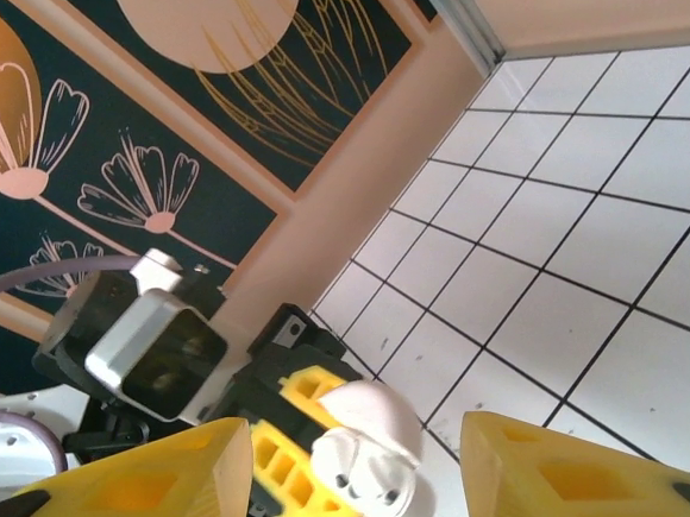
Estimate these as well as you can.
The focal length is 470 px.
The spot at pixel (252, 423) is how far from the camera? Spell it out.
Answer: Twenty centimetres
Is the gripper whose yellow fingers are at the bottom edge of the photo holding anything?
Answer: Nothing clearly gripped; its fingers look open
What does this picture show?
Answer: A tilted view past two yellow gripper fingers shows another robot arm with yellow fingers next to a small pale rounded object, with a white tiled surface and dark panels of flower artwork behind.
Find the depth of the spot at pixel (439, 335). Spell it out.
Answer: Fifty-three centimetres
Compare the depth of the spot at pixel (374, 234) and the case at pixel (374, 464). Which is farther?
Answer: The spot at pixel (374, 234)
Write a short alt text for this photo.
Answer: Yellow robot gripper fingers near a small pale object on a white tiled surface, beside floral panels.
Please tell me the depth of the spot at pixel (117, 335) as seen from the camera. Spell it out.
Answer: Eighteen centimetres
